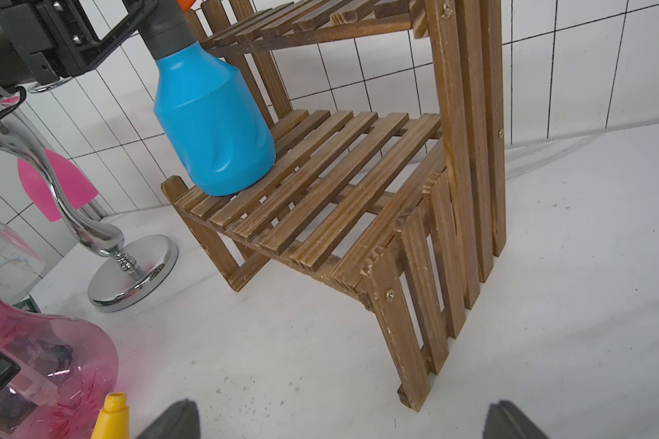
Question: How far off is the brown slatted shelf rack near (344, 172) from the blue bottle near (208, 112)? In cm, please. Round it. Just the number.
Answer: 13

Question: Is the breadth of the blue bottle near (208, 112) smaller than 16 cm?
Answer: Yep.

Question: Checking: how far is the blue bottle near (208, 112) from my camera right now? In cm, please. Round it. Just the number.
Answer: 31

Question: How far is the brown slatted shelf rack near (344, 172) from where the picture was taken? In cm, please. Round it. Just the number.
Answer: 33

